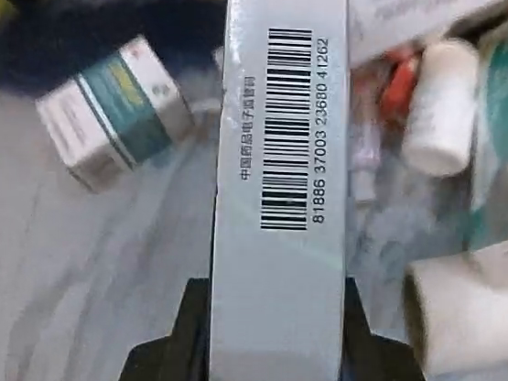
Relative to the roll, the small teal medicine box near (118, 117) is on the left in the image.
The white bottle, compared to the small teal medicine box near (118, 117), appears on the right side in the image.
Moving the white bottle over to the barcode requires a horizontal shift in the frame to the left.
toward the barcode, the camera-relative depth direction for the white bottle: closer
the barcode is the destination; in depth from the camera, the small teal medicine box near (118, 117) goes closer
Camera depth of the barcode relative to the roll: closer.
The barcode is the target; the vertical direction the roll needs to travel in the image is up.
